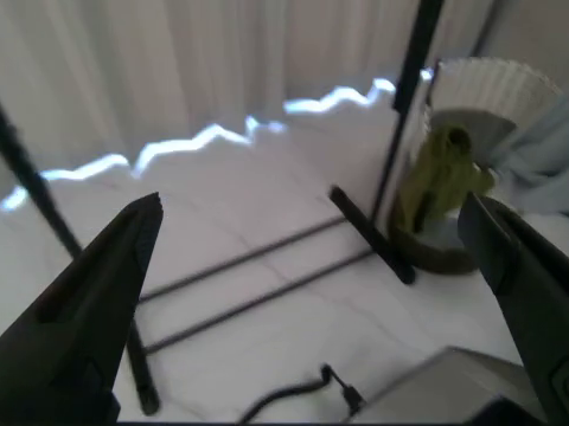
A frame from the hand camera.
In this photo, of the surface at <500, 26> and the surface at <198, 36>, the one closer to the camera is the surface at <198, 36>.
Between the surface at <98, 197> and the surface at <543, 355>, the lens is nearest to the surface at <543, 355>.
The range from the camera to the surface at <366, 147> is 1.51m.
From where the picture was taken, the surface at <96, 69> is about 1.12m away.
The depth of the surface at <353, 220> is 1.20m.
